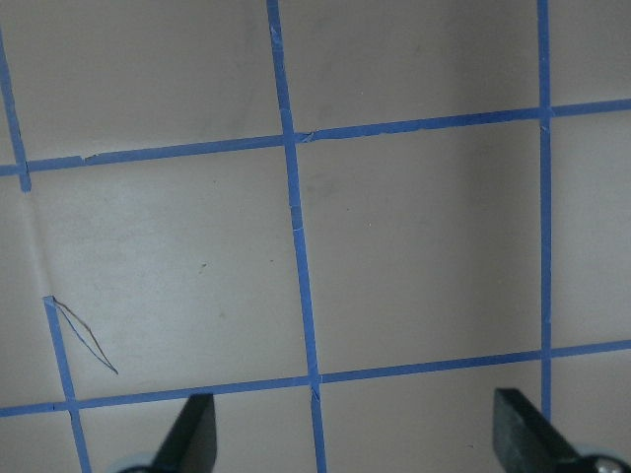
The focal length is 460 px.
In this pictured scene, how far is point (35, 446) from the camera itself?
47.2 centimetres

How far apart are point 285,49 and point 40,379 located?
0.401 m

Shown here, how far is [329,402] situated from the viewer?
1.552ft

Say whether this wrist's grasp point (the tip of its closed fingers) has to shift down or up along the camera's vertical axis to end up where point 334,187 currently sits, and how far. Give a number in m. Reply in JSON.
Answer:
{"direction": "up", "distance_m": 0.104}

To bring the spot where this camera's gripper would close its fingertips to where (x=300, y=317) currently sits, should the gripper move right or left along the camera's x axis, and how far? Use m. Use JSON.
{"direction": "left", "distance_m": 0.029}

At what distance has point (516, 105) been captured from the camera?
42.3cm

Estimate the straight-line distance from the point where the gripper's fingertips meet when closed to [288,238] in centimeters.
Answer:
28.8

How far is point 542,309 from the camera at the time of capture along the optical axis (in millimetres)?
461

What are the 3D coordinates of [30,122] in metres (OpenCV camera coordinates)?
(-0.259, -0.103, 0.412)

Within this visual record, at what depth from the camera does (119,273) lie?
44.1 cm

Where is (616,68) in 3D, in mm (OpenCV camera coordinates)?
(275, -155, 419)

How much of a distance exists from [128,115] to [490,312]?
0.393 m

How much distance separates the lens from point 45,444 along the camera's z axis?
472 millimetres

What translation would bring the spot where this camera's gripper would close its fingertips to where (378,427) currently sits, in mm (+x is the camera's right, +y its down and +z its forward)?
(52, 142, 320)

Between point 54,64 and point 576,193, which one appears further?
point 576,193

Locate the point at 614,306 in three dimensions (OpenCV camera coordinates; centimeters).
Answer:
(30.1, 7.1, 46.3)

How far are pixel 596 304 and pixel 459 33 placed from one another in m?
0.299

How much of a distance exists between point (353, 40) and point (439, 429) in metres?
0.396

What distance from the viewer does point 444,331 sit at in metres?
0.462

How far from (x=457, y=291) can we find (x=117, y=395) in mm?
358

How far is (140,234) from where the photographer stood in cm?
43.4

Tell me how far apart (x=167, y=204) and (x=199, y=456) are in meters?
0.335

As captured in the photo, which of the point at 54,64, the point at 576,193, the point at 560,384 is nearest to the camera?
the point at 54,64

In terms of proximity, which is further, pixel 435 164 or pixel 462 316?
pixel 462 316

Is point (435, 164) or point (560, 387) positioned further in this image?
point (560, 387)

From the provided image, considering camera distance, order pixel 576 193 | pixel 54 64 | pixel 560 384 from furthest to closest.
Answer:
pixel 560 384
pixel 576 193
pixel 54 64

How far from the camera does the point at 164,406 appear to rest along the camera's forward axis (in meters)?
0.468
